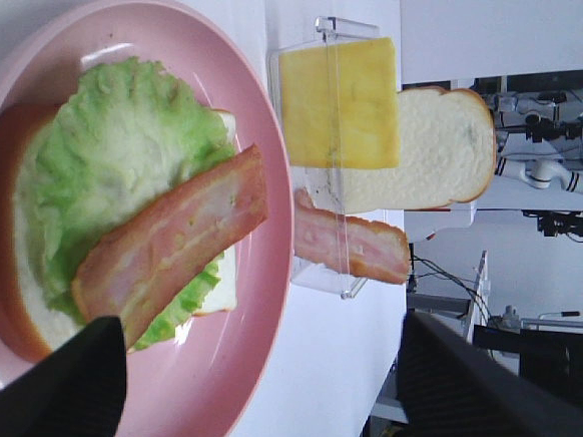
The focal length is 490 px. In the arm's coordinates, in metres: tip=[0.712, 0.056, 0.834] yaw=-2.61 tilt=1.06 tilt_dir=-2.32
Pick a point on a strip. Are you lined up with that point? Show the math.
Strip: pixel (138, 266)
Where the gripper would land if lowered straight down: (36, 299)
Offset right in the picture: about 0.040 m
Offset up in the picture: about 0.004 m
Picture right, in the arm's axes = (cos(yaw), sin(yaw)) = (cos(-2.61), sin(-2.61)) = (-0.862, -0.507)
Picture up, in the arm's axes = (-sin(yaw), cos(yaw)) = (0.507, -0.862)
Move = offset right * picture right + offset up * picture up = 0.040 * (-0.862, -0.507) + 0.004 * (0.507, -0.862) = (-0.032, -0.024) m
Goal = tip + move = (0.712, 0.056) + (-0.032, -0.024) = (0.680, 0.032) m
Length of the move = sqrt((-0.032)^2 + (-0.024)^2) = 0.040 m
Lined up (within 0.02 m)? 0.040 >= 0.02, so no
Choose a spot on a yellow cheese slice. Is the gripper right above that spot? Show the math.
Yellow cheese slice: pixel (348, 129)
Where the gripper would land if lowered straight down: (36, 299)
Offset right in the picture: about 0.213 m
Offset up in the picture: about 0.068 m
Picture right, in the arm's axes = (cos(yaw), sin(yaw)) = (cos(-2.61), sin(-2.61)) = (-0.862, -0.507)
Picture up, in the arm's axes = (-sin(yaw), cos(yaw)) = (0.507, -0.862)
Move = offset right * picture right + offset up * picture up = 0.213 * (-0.862, -0.507) + 0.068 * (0.507, -0.862) = (-0.149, -0.167) m
Goal = tip + move = (0.712, 0.056) + (-0.149, -0.167) = (0.563, -0.111) m
Length of the move = sqrt((-0.149)^2 + (-0.167)^2) = 0.224 m
Lined up (within 0.02 m)? 0.224 >= 0.02, so no
